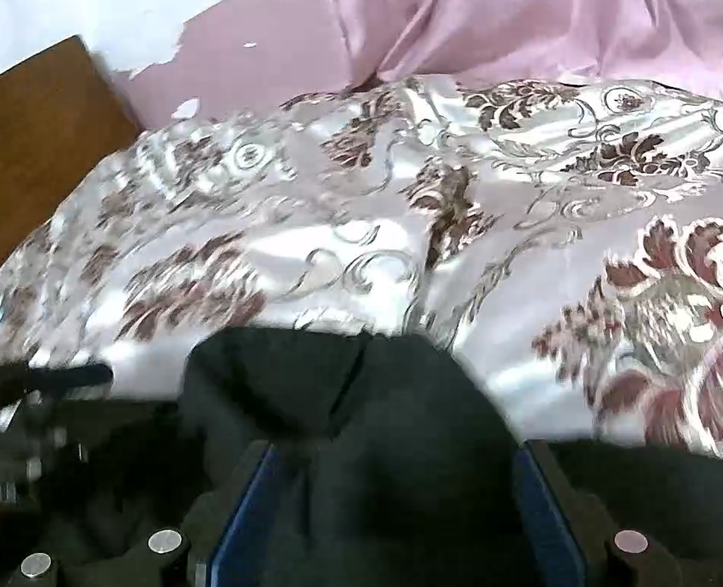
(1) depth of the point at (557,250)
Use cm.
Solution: 29.3 centimeters
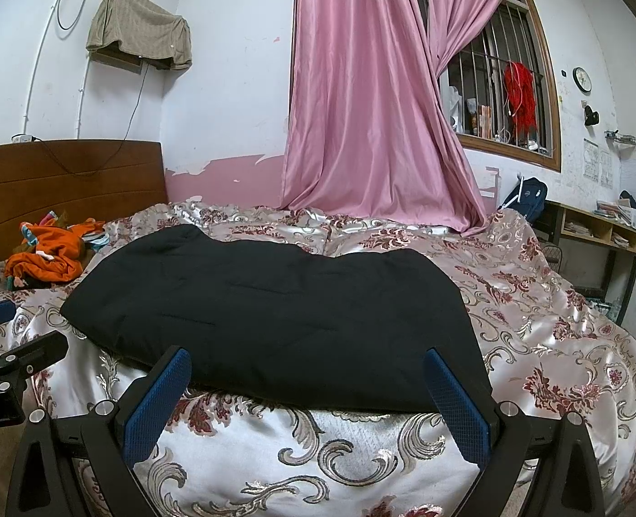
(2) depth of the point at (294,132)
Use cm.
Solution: 131.8 centimeters
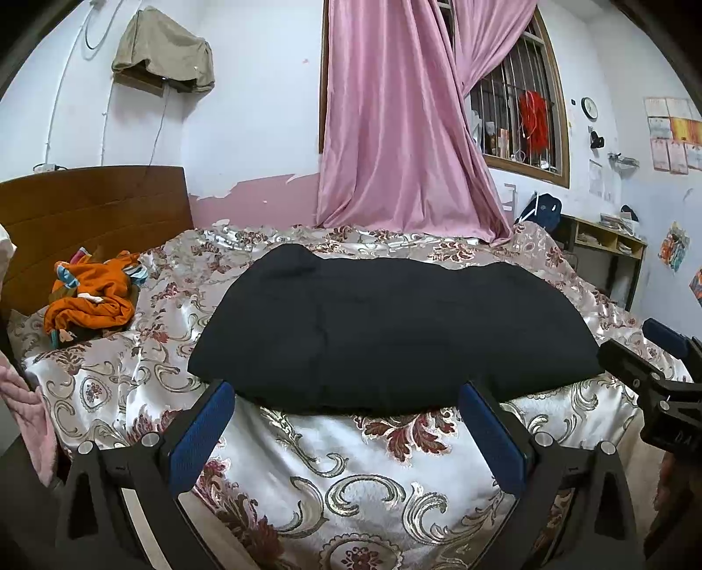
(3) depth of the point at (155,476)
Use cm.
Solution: 4.8 centimeters
